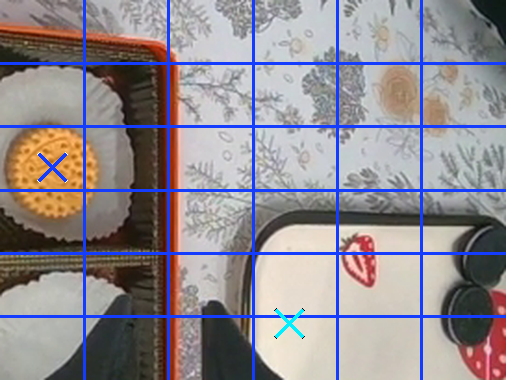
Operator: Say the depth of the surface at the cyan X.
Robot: 0.515 metres
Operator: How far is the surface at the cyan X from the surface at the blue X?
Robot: 0.195 metres
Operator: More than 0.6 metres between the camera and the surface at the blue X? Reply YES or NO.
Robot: NO
